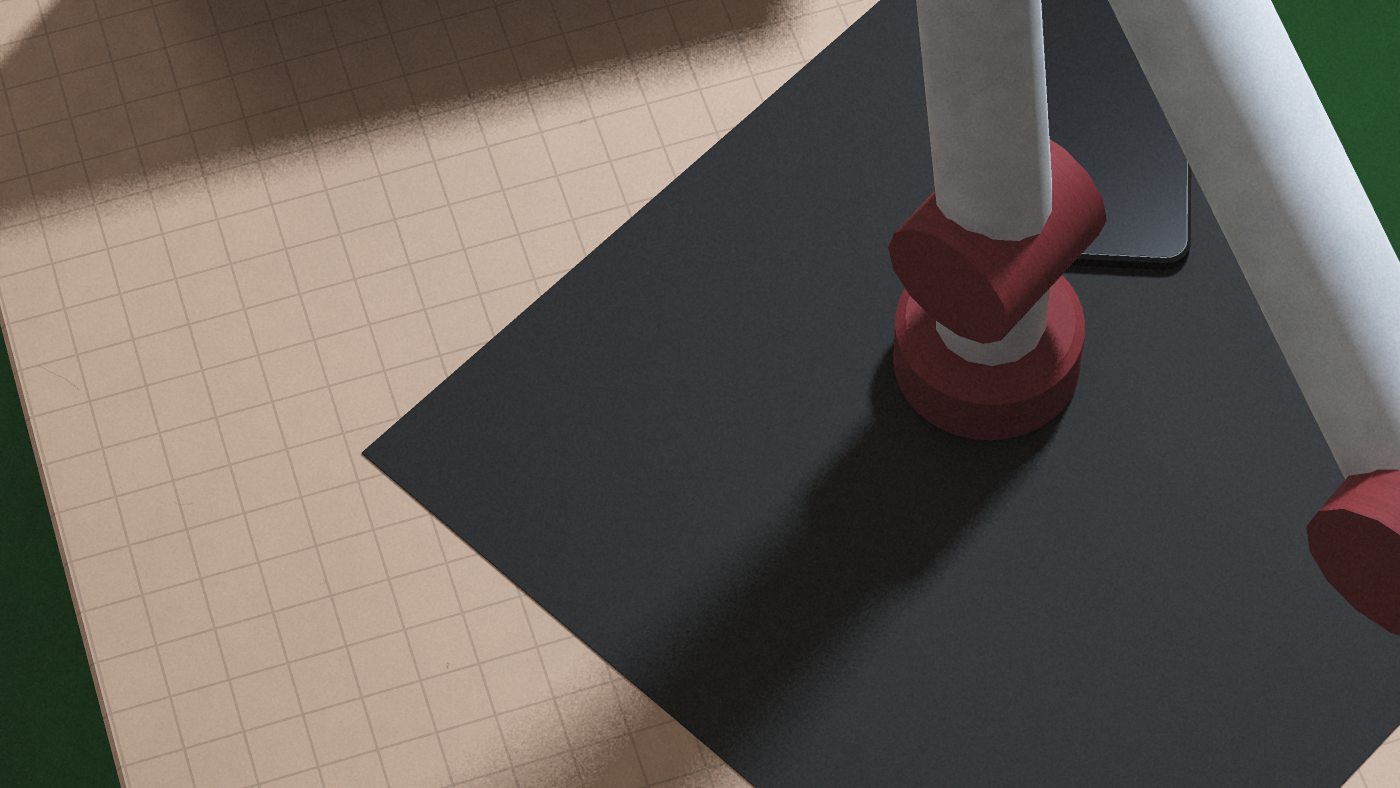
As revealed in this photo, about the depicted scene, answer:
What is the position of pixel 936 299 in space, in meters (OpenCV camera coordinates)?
(0.090, -0.036, 1.440)

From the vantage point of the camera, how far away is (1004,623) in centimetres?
145.8

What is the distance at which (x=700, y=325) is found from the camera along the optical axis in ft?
5.03

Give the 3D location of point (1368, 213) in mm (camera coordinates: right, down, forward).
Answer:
(205, -55, 1152)

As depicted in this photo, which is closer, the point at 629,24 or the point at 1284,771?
the point at 1284,771

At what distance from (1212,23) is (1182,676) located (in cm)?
38.0

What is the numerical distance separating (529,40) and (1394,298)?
1.827ft

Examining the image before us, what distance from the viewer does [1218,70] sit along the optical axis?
1139 mm

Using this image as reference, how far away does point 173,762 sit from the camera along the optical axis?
1.44 metres

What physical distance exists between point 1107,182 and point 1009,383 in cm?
12.6

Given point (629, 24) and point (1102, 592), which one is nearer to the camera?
point (1102, 592)

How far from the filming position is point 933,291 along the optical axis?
1438 mm

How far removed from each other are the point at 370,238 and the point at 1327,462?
1.317ft

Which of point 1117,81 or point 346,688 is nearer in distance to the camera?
point 346,688

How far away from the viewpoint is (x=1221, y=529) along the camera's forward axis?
1.48 metres

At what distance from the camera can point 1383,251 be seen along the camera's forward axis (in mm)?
1152

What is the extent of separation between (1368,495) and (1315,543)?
3.3 cm

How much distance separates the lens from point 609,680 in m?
1.45

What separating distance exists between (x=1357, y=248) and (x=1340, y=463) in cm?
7.0

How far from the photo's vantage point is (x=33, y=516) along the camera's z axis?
247.8cm

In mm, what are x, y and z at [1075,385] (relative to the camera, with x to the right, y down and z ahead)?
(150, -3, 1506)
